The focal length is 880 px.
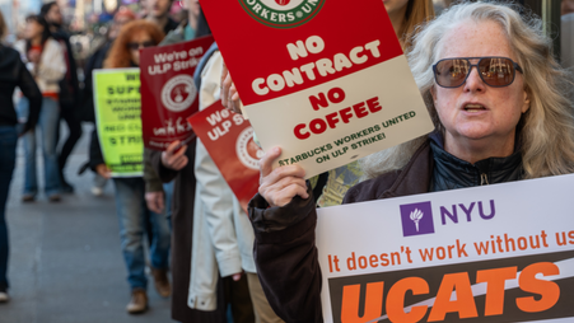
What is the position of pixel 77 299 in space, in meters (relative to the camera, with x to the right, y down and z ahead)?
(-1.62, 1.07, 6.73)

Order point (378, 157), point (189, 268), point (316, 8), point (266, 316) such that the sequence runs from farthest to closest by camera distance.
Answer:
point (189, 268) > point (266, 316) > point (378, 157) > point (316, 8)

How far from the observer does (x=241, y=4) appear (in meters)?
1.88

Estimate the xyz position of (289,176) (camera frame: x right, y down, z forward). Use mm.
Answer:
(5, 32, 1952)

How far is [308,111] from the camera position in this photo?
1.95 m

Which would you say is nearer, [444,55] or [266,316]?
[444,55]

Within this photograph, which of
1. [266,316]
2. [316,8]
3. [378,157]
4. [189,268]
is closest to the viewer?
[316,8]

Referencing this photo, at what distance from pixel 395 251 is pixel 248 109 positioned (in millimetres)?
492

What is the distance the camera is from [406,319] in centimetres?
207

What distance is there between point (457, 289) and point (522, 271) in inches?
6.0

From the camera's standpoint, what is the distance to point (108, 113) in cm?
616

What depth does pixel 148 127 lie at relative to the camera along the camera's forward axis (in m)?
4.46

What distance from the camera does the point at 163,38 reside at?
6.16 meters

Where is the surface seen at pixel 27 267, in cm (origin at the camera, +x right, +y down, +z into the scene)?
(-228, 94, 765)

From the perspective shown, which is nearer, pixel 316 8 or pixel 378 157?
pixel 316 8

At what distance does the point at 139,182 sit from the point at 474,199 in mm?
4637

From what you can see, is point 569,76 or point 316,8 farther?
point 569,76

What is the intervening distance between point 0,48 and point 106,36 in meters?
2.76

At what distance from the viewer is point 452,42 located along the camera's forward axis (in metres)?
2.10

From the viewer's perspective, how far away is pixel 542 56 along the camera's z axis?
216 cm

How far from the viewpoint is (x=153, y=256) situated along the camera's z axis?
6754mm

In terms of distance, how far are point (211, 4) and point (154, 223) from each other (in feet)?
15.7

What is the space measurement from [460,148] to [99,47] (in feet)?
20.9
